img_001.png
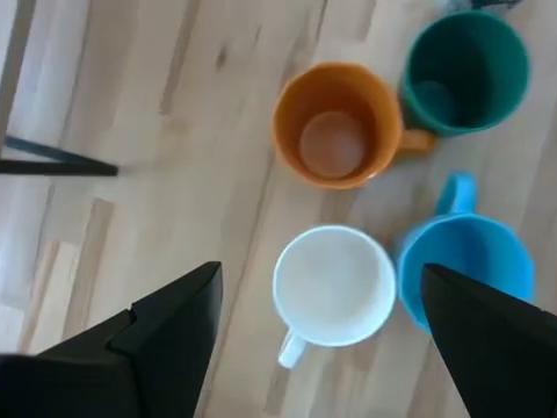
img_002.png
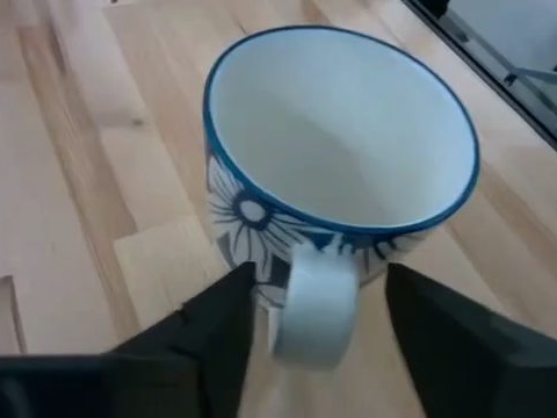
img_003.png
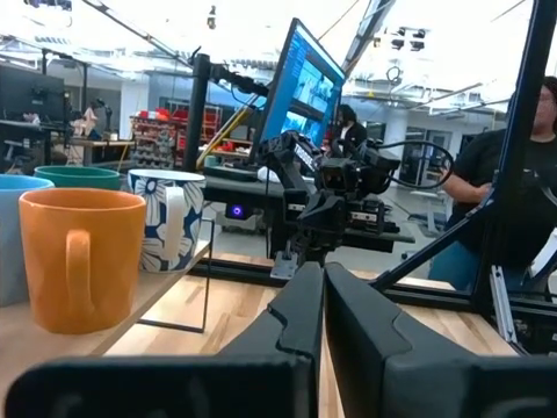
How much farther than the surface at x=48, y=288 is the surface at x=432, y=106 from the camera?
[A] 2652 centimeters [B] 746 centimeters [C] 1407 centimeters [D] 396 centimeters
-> D
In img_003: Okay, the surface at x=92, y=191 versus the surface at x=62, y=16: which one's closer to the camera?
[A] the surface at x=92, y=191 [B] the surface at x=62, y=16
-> A
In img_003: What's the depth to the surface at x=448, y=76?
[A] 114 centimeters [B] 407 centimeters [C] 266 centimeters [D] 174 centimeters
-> B
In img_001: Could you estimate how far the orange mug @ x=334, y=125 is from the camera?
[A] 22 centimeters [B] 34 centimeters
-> B
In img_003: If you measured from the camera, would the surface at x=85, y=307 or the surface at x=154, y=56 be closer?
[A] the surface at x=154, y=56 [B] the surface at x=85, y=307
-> B
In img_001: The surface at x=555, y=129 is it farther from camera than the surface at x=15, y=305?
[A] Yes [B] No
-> B
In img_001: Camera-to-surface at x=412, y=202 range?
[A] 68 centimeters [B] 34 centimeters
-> B
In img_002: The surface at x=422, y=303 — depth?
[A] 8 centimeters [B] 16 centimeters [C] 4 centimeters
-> A
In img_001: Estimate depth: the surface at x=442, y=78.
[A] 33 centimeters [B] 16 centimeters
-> A
